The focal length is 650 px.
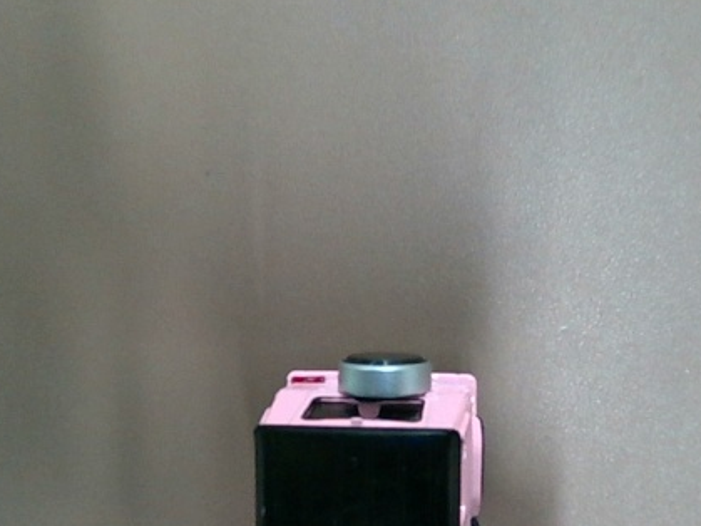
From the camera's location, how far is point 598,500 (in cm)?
16.7

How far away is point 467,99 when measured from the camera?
177mm

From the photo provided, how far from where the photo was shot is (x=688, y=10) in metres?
0.168

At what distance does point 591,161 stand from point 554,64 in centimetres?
2.8

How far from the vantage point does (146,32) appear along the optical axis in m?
0.192

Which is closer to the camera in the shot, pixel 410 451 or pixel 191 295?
pixel 410 451

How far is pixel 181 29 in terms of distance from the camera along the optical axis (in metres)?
0.190

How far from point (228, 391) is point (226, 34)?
0.099 metres

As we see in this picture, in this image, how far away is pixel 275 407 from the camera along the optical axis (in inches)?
5.31

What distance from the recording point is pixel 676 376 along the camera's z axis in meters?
0.165

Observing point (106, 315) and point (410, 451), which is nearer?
point (410, 451)

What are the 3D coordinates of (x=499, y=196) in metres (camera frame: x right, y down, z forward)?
(0.040, -0.018, 0.174)

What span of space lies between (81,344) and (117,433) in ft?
0.091

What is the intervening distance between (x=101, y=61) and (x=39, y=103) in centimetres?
2.2

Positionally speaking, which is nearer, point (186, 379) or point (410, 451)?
point (410, 451)

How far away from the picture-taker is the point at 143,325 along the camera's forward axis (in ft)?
0.621

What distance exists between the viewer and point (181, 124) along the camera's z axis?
7.45 inches

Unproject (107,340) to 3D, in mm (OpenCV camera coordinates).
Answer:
(-69, 23, 191)

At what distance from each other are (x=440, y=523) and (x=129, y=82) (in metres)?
0.146

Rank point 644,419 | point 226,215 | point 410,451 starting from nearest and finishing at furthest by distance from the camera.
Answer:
point 410,451, point 644,419, point 226,215

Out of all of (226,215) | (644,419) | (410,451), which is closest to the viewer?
(410,451)

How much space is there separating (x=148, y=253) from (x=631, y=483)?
149 millimetres

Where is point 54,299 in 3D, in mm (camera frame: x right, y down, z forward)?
(-85, 11, 194)
